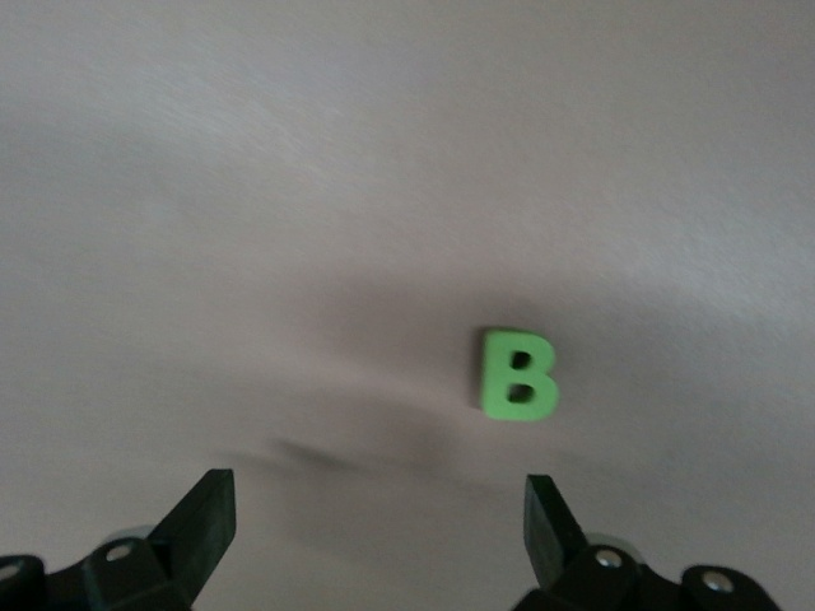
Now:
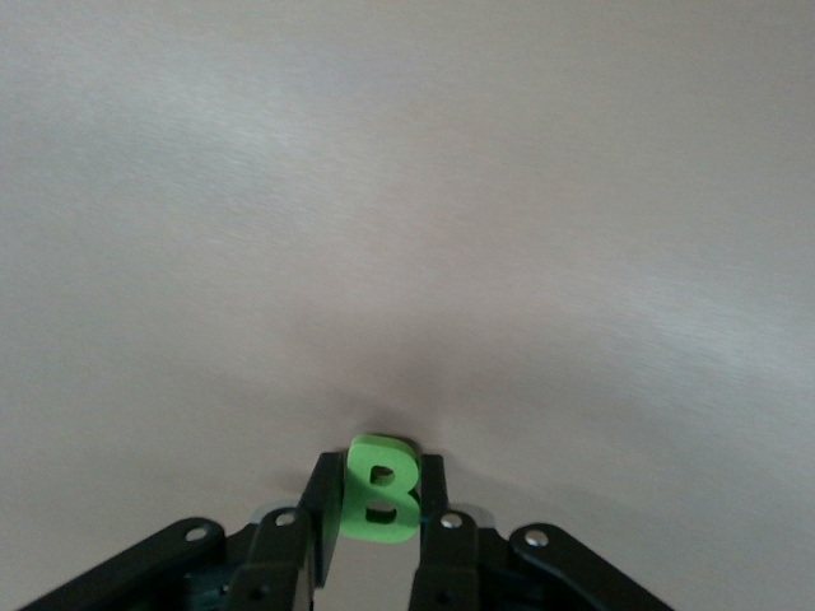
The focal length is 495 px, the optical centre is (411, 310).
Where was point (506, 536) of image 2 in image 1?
on the gripper
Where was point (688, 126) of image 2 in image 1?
out of view
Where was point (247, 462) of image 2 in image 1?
[423, 368]
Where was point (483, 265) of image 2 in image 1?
[630, 160]
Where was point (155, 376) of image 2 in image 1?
[333, 296]
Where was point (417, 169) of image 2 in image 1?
[563, 74]
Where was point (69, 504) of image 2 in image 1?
[263, 422]
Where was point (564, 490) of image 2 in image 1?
[714, 364]
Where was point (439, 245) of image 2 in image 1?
[589, 144]
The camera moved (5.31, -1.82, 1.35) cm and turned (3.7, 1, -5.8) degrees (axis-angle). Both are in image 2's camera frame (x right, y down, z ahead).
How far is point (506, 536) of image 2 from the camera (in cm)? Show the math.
In image 1: it moves with the camera, so can't triangulate
Depth by eye ≈ 16.7 cm
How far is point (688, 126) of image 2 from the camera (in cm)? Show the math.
In image 1: out of view, so can't triangulate
Depth by eye ≈ 15.4 cm
